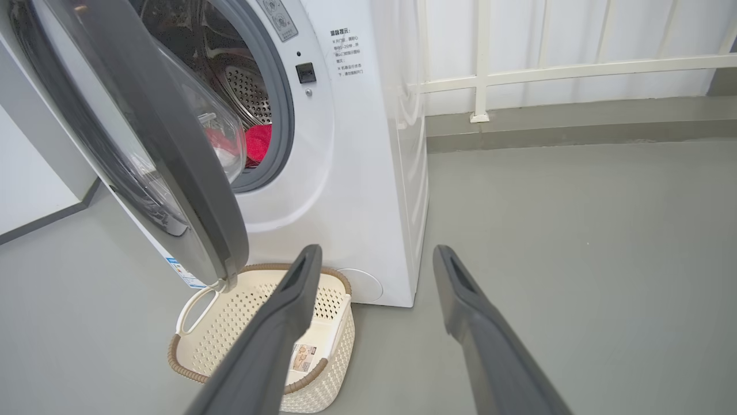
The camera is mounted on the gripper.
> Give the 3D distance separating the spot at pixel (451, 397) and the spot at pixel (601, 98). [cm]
That's roughly 133.0 cm.
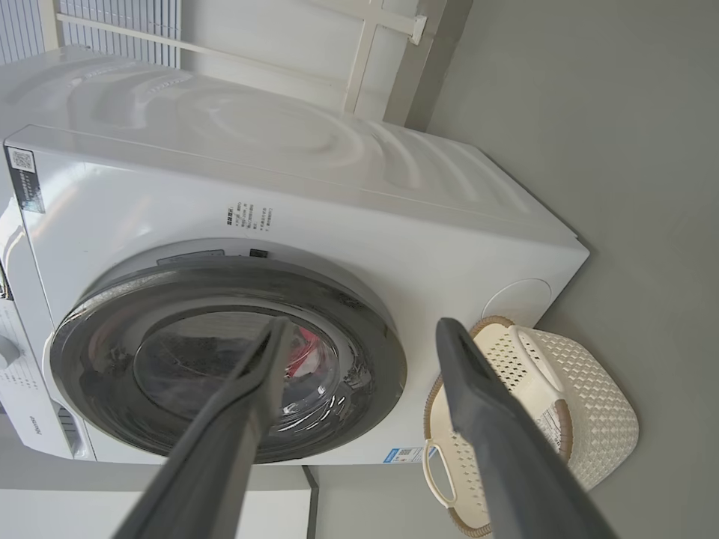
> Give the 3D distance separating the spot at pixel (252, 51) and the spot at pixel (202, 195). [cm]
That's roughly 105.7 cm.
